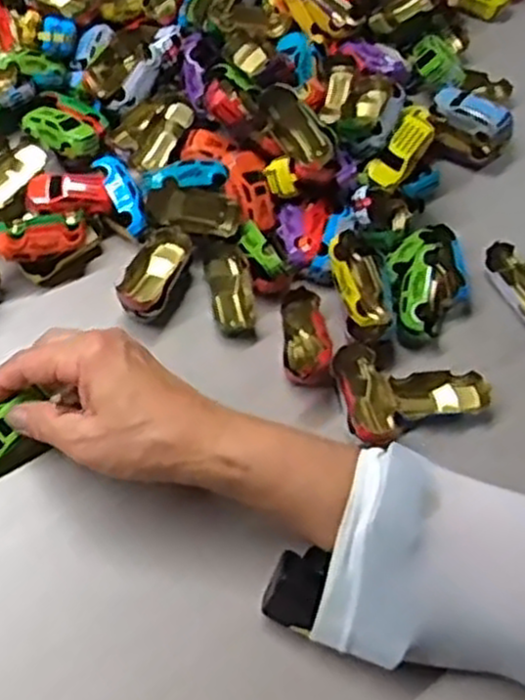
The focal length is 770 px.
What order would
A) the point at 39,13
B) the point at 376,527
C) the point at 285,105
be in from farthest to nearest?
the point at 39,13
the point at 285,105
the point at 376,527

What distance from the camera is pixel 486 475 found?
497mm

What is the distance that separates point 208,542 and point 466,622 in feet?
0.43

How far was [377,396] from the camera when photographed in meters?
0.50

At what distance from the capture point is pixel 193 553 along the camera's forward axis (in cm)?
43.4

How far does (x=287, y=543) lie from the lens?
17.50 inches

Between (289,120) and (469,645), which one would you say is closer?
(469,645)

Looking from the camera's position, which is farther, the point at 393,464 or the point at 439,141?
the point at 439,141

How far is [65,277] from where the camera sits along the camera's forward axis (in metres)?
0.52

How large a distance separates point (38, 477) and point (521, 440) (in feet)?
0.98

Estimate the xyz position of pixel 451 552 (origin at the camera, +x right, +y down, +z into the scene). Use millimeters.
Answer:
(88, 95, 402)

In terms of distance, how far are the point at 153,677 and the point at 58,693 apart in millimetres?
48

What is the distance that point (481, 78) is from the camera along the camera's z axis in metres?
0.67

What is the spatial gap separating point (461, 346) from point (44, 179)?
30.7 centimetres

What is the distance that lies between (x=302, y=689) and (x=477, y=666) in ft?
0.29

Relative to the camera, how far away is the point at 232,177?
52.6 centimetres

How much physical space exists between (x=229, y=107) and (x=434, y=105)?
7.72 inches

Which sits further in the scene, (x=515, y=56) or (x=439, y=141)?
(x=515, y=56)

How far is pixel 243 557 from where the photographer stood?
17.24 inches

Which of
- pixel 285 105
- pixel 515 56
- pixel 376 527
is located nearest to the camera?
pixel 376 527

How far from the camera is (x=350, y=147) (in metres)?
0.55

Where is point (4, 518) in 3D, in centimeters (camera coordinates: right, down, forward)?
(-14.5, 9.3, 42.9)

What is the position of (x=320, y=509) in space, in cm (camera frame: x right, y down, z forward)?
(2.7, 7.7, 40.3)
